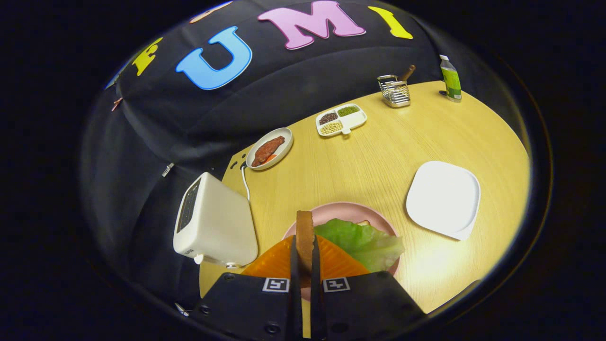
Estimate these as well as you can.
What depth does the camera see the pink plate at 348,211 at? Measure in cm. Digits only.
26.2
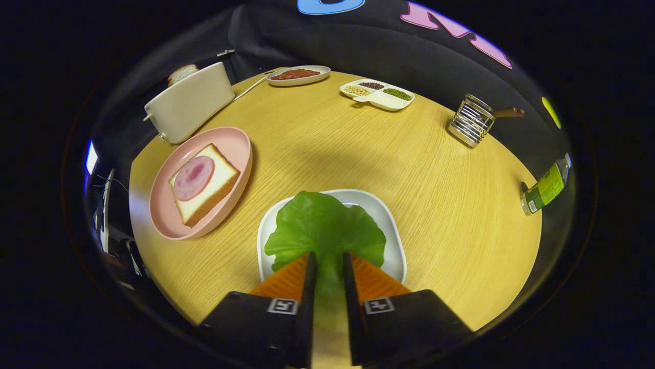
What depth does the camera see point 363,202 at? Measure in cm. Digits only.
19.5
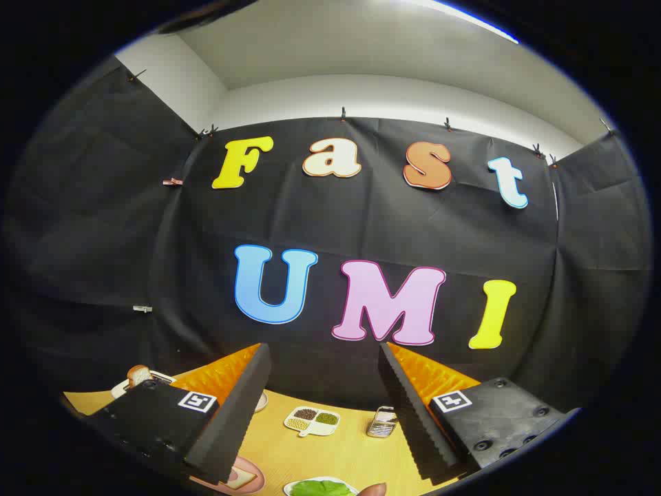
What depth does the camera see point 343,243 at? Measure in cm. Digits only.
74.5
